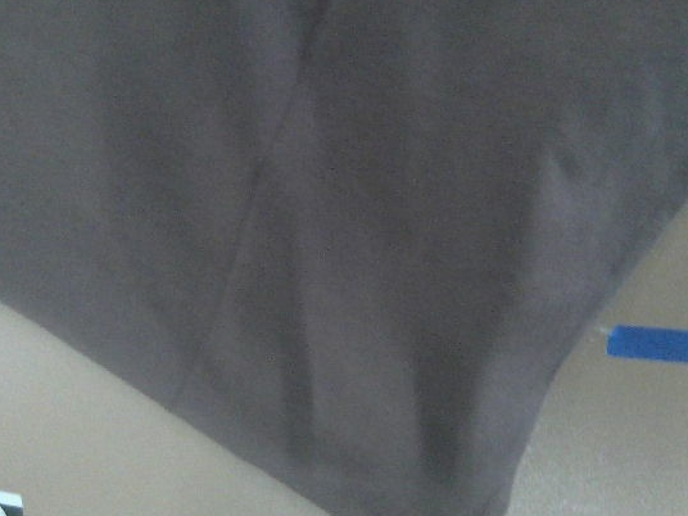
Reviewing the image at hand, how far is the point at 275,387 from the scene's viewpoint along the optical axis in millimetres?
199

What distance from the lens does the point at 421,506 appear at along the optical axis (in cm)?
19.7

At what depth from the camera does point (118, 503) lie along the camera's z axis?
221 mm

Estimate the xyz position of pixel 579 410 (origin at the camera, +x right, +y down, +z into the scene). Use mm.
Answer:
(74, 48, 187)

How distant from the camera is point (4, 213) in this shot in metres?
0.21

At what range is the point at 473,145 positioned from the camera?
17.8 centimetres

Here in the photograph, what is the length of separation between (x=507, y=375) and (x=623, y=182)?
0.220 feet

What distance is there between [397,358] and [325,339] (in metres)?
0.02

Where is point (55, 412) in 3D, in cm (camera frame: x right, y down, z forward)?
(-10.7, 5.8, 21.9)

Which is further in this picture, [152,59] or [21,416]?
[21,416]

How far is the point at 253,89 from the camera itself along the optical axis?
0.19 metres

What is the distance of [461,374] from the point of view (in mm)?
186

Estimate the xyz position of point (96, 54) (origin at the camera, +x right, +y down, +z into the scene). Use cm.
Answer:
(-7.9, -6.5, 19.0)

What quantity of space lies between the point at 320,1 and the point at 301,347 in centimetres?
10.8

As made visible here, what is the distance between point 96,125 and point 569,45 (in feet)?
0.48

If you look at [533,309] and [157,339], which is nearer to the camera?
[533,309]

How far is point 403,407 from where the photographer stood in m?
0.19

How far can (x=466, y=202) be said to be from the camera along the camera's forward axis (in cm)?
18.1

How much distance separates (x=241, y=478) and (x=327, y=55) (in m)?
0.15

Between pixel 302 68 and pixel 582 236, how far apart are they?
0.10 metres

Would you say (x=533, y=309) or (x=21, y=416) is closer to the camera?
(x=533, y=309)
